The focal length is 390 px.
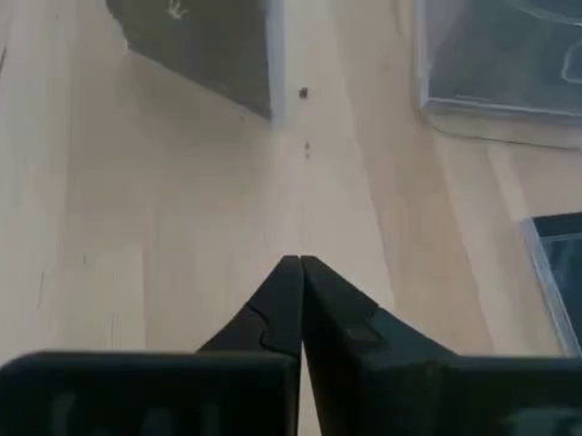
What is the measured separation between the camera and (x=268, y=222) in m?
0.232

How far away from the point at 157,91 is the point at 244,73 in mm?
63

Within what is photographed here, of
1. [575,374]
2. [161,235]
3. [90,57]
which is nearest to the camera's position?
[575,374]

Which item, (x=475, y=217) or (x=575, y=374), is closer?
(x=575, y=374)

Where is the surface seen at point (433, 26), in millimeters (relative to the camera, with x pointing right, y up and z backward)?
(104, 141, -295)

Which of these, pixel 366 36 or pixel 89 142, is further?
pixel 366 36

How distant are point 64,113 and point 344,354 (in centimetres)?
25.5

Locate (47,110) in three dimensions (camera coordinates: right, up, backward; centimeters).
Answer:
(-16.1, 7.1, -24.3)

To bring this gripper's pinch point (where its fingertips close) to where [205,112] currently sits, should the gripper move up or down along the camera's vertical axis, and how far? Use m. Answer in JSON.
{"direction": "up", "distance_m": 0.088}

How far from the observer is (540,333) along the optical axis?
0.226 m

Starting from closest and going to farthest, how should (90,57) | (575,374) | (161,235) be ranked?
(575,374) → (161,235) → (90,57)

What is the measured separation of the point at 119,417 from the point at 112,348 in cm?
19.3

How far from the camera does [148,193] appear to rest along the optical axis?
0.231 metres

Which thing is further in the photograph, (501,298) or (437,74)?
(437,74)

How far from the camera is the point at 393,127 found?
262mm

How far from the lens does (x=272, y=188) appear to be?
24.0cm

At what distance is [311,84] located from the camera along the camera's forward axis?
0.268m

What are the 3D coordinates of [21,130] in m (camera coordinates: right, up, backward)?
(-0.175, 0.057, -0.237)

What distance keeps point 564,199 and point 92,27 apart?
337 millimetres

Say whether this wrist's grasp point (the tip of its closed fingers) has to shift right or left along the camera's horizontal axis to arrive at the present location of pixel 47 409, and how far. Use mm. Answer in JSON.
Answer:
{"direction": "left", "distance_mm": 22}

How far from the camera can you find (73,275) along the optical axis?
8.28 inches

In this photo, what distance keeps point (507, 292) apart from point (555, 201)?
70 millimetres

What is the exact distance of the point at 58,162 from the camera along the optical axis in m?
0.232

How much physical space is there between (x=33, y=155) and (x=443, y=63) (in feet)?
0.929

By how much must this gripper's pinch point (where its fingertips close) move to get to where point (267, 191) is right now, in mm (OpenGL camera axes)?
(-16, 34, -129)

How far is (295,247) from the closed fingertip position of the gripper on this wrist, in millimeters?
119

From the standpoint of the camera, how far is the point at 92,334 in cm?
20.1
